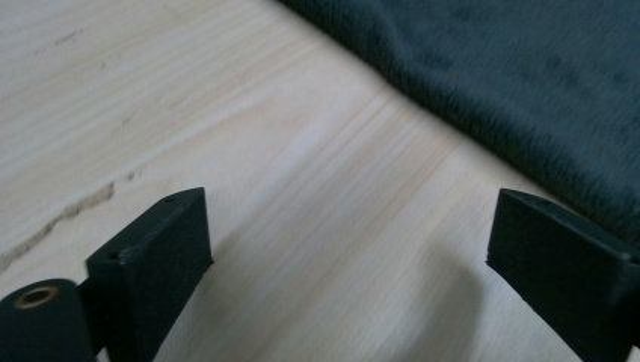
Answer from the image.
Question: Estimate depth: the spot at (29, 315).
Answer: Maybe 5 cm.

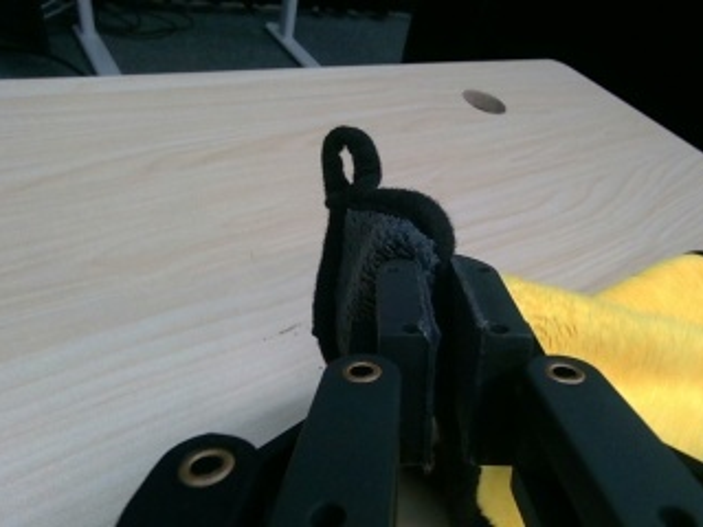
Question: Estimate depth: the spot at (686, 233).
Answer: Maybe 40 cm.

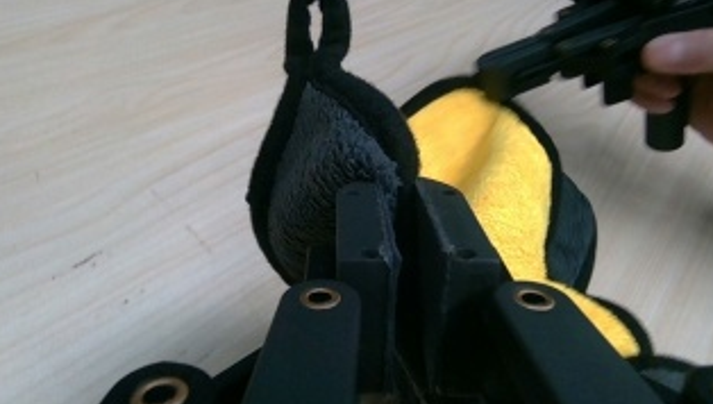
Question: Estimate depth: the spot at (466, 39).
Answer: Maybe 43 cm.

